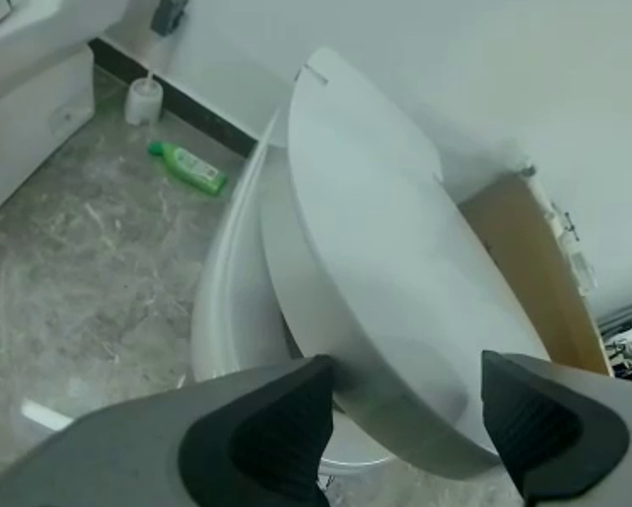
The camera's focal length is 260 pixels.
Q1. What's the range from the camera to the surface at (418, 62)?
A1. 511 millimeters.

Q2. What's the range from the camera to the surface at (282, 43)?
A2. 555 millimeters.

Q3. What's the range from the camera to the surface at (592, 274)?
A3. 808 millimeters.

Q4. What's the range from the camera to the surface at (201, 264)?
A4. 673 millimeters.

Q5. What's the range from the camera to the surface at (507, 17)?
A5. 346 millimeters.

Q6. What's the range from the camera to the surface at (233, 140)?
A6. 828 millimeters.

